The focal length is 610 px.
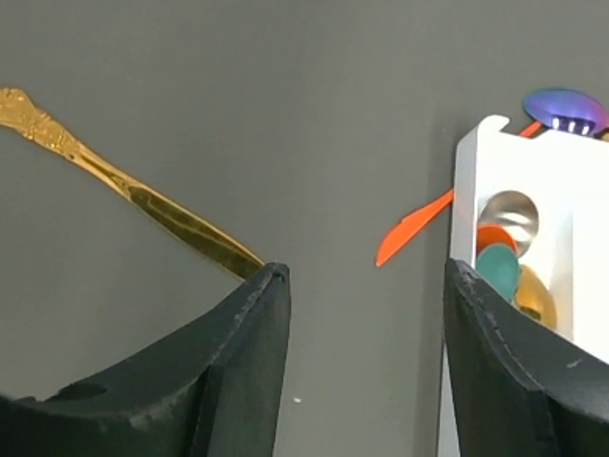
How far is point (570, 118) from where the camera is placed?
0.479 m

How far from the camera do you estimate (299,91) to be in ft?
1.453

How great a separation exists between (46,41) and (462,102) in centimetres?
30.2

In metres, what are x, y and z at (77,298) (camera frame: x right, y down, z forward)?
(-0.133, 0.041, 0.377)

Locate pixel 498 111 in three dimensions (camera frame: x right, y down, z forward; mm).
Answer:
(155, -93, 474)

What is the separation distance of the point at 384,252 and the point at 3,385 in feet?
0.790

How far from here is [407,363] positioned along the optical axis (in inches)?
15.94

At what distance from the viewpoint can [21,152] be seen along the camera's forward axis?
0.393m

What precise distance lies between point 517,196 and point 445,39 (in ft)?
0.494

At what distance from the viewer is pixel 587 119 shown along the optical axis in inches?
18.89

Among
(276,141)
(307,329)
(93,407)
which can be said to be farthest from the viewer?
(276,141)

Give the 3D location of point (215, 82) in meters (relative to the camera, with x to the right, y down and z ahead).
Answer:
(-0.062, -0.103, 0.431)

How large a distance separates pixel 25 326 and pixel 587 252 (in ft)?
1.267

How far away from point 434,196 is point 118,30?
9.89 inches

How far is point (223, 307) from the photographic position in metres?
0.114

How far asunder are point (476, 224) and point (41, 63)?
0.309 m

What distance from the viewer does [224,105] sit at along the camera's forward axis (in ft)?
1.404

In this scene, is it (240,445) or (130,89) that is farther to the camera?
(130,89)

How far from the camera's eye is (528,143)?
44.4 centimetres

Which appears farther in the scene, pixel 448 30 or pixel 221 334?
pixel 448 30

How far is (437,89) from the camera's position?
1.532 feet

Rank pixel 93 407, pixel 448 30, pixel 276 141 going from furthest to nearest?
pixel 448 30
pixel 276 141
pixel 93 407
